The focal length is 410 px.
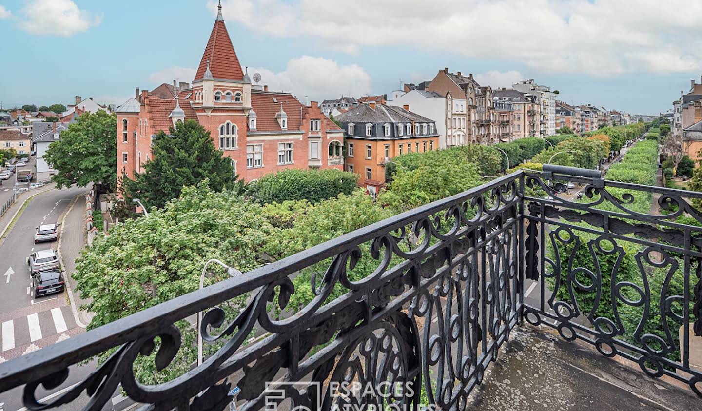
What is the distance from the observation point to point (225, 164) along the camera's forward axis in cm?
2144

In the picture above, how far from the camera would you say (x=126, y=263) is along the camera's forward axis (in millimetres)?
9570

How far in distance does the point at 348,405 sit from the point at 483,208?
140 cm

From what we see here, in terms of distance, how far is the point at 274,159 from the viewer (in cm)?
2927

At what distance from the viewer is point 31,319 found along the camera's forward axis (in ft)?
49.1

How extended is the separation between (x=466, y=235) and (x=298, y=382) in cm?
141

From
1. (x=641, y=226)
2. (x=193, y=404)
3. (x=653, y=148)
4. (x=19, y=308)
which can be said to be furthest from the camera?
(x=653, y=148)

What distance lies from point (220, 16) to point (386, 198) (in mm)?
16264

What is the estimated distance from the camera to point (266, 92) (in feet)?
101

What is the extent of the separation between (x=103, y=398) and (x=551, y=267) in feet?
10.9

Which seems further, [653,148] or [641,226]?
[653,148]

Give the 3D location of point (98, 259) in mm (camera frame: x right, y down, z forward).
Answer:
(-6043, 1282, 9781)

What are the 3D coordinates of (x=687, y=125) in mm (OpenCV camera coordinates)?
(37486, -8958, 45562)

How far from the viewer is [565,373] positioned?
2.78 meters

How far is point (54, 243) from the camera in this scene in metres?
24.2

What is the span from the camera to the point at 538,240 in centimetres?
397

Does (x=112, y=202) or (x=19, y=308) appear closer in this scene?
(x=19, y=308)

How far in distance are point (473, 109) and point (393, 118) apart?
1674cm

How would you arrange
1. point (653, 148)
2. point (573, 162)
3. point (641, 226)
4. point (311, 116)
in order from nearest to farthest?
point (641, 226)
point (311, 116)
point (573, 162)
point (653, 148)

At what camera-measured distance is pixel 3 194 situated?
4128cm

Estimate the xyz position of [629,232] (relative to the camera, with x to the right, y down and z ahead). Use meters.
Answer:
(1.92, 0.19, 2.83)

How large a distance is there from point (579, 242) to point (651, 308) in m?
8.53

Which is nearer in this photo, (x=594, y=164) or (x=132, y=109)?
(x=132, y=109)
